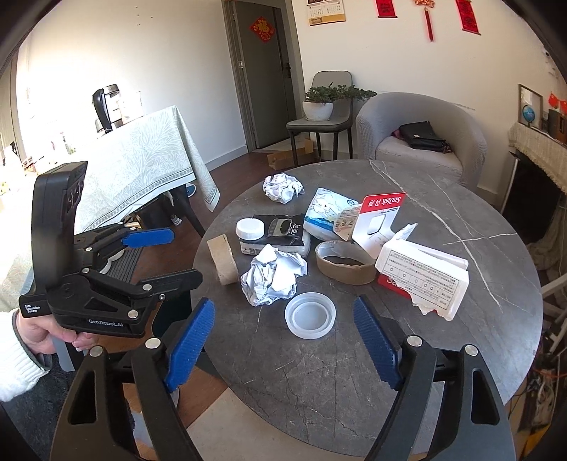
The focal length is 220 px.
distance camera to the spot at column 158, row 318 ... 18 inches
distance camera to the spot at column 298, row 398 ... 5 inches
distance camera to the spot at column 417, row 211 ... 11 inches
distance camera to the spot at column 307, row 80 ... 59 inches
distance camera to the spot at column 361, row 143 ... 40 inches
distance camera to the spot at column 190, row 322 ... 3 inches
